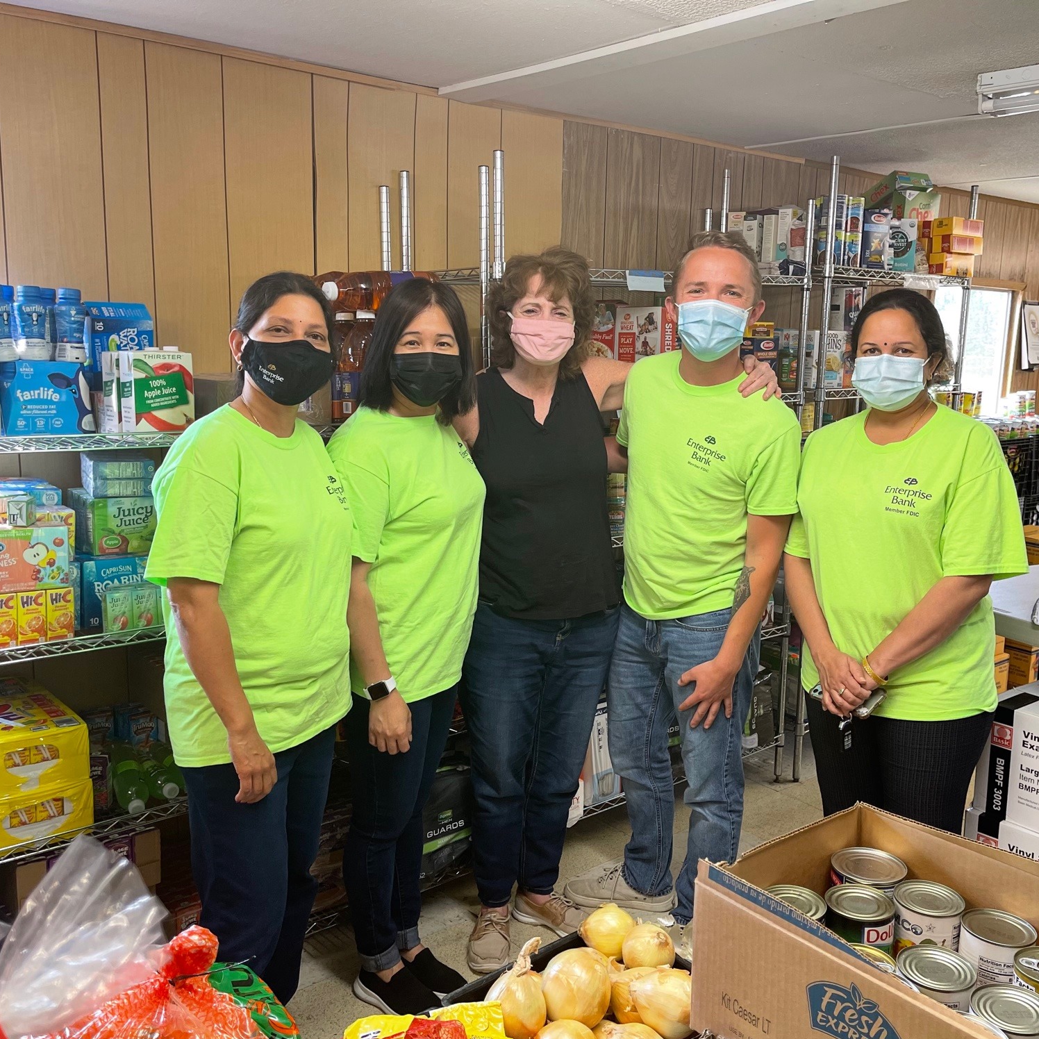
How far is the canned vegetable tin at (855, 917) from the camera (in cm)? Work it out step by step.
Endpoints: (823, 917), (894, 917)
True size ≈ 8.1 cm
Size in the image = 894 - 823 = 71 px
Focal length ≈ 1010 px
Depth = focal length * true size / size in the image = 1010 * 8.1 / 71 = 115.2 cm
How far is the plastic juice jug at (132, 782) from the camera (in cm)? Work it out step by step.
Endpoints: (113, 743), (140, 812)
True size ≈ 17.0 cm
Size in the image = sqrt((140 - 113)^2 + (812 - 743)^2) = 74 px
Depth = focal length * true size / size in the image = 1010 * 17.0 / 74 = 232.0 cm
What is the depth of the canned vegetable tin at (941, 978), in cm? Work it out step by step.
Endpoints: (899, 953), (972, 991)
True size ≈ 8.7 cm
Size in the image = sqrt((972 - 899)^2 + (991 - 953)^2) = 82 px
Depth = focal length * true size / size in the image = 1010 * 8.7 / 82 = 107.2 cm
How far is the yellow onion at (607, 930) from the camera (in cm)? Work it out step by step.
Endpoints: (580, 924), (622, 948)
True size ≈ 6.1 cm
Size in the image = sqrt((622 - 580)^2 + (948 - 924)^2) = 48 px
Depth = focal length * true size / size in the image = 1010 * 6.1 / 48 = 128.4 cm
